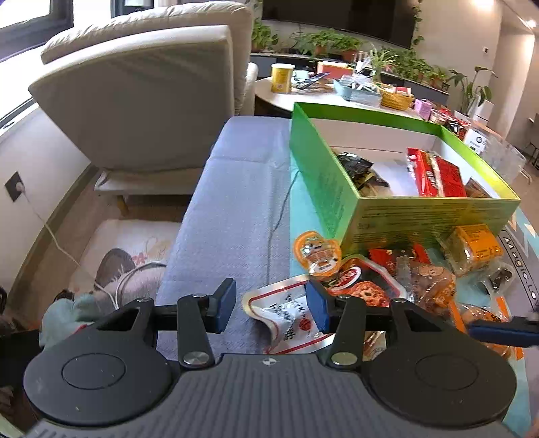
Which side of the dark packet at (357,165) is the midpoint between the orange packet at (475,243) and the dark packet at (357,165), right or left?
Right.
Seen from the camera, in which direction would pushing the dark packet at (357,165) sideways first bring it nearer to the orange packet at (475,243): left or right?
Right.
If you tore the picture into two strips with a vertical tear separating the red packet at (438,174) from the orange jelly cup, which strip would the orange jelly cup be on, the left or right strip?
Left.
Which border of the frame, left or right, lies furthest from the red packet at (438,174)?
Left.
